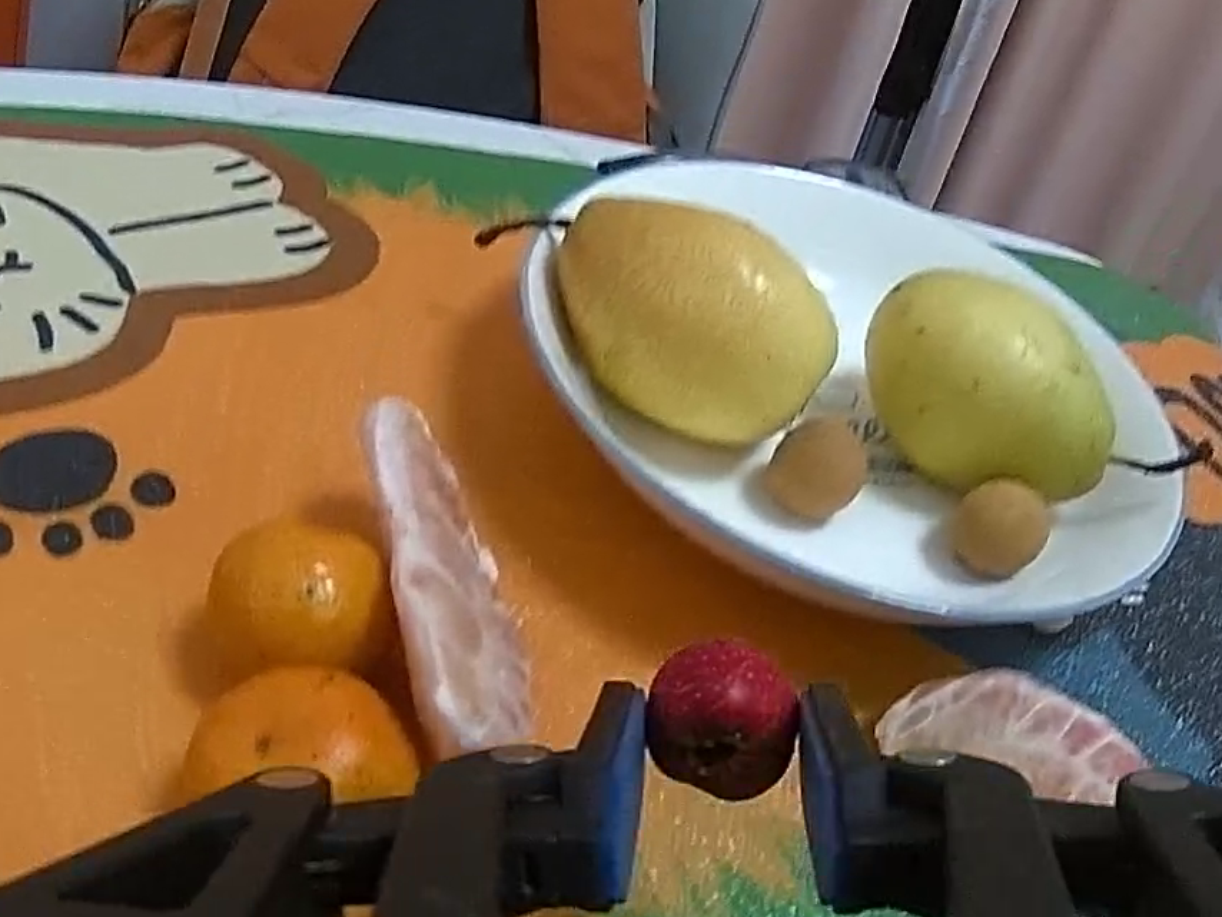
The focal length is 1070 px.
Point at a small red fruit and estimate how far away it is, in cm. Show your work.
Pixel: (723, 705)
Endpoints: (722, 640), (722, 798)
Size in pixels = 798 - 640 = 158 px
Actual size: about 2.1 cm
Depth = focal length * actual size / size in pixels = 1070 * 2.1 / 158 = 14.2 cm
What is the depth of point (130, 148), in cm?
35.3
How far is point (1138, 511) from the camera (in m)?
0.30
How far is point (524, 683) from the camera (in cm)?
21.2
